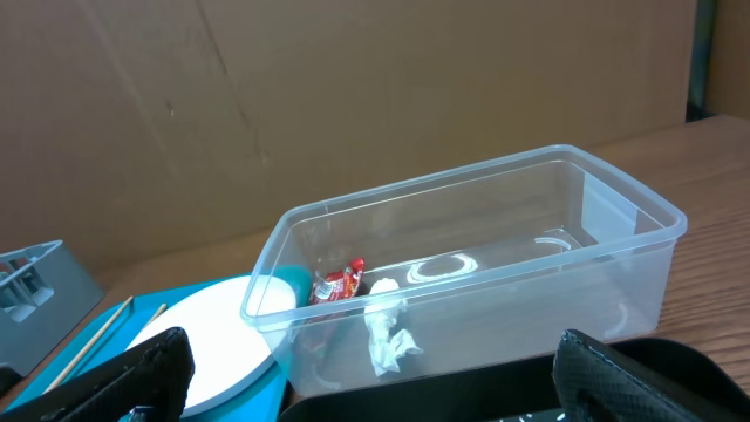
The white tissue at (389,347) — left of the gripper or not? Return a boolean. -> false
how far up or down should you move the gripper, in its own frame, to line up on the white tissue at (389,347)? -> down: 14.4 cm
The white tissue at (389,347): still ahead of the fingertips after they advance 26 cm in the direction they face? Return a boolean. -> false
